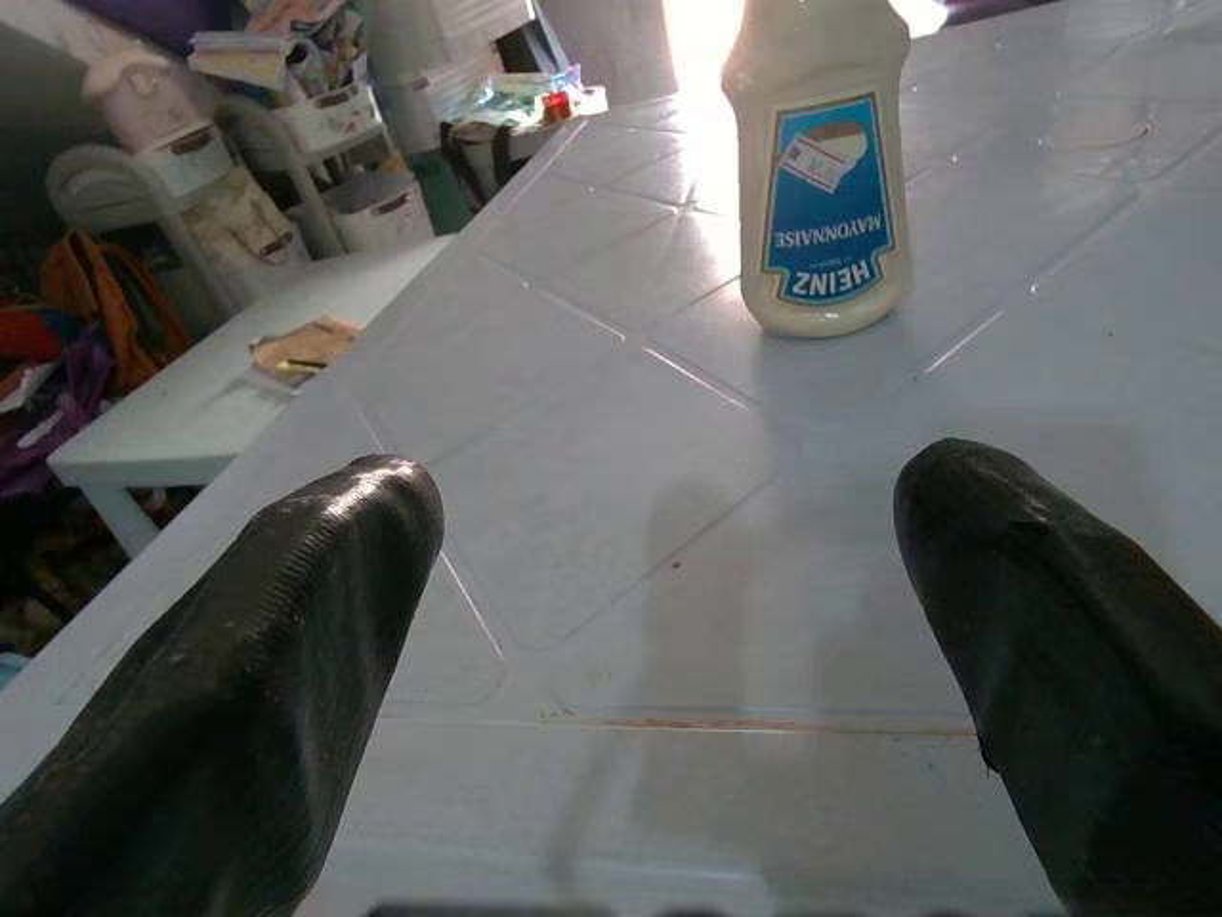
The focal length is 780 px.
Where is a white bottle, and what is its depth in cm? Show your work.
Location: (812, 71)
Endpoints: (741, 168), (902, 168)
Size in pixels = 902 − 741 = 161 px
Actual size ≈ 5.4 cm
Distance = focal length × actual size / size in pixels = 780 × 5.4 / 161 = 26.2 cm
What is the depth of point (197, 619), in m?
0.064
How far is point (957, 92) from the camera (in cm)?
52.2
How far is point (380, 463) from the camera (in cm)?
9.7
